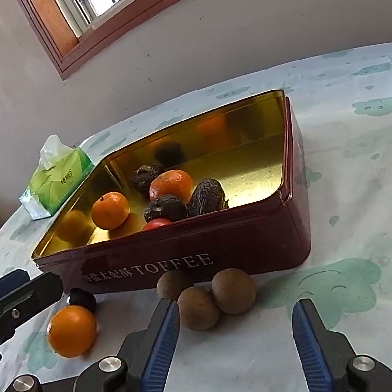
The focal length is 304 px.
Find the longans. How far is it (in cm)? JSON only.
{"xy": [199, 308], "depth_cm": 16.0}
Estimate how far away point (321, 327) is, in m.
0.095
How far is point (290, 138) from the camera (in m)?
0.194
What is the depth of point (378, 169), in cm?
20.3
